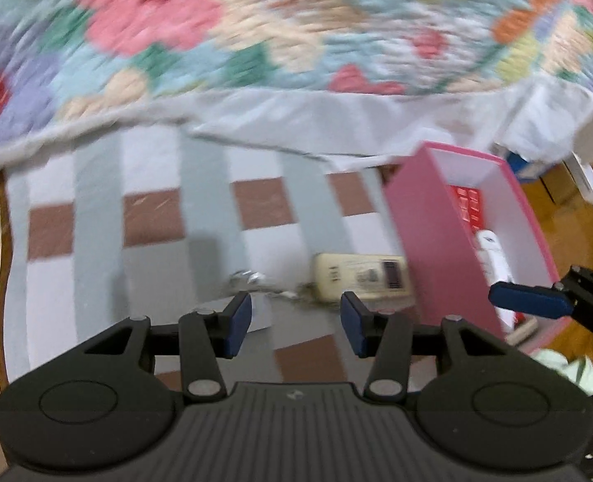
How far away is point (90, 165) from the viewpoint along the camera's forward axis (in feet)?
0.993

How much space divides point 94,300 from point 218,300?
0.444ft

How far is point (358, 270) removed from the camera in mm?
350

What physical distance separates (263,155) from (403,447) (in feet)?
1.291

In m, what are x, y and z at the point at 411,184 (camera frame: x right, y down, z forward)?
(0.150, -0.072, 0.379)

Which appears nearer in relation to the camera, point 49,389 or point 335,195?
point 49,389

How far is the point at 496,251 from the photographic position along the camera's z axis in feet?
1.409

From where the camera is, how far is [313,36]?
0.284 metres

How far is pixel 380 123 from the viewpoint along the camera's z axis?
0.394m

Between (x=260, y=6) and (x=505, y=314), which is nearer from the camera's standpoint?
(x=260, y=6)

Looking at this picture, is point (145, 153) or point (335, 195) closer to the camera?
point (145, 153)

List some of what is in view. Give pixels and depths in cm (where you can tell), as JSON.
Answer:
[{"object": "checked cloth", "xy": [144, 227], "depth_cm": 31.8}, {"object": "wooden floor", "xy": [578, 219]}, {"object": "pink box", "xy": [425, 236], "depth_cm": 36.3}, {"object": "cream remote", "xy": [361, 277], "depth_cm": 34.8}]

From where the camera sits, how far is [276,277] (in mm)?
340

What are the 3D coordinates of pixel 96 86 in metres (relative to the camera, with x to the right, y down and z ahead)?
(-0.201, -0.153, 0.234)

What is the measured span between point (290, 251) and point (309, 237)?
31 millimetres

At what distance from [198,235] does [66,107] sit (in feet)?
0.671

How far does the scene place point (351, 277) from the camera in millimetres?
344

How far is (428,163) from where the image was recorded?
34.6cm
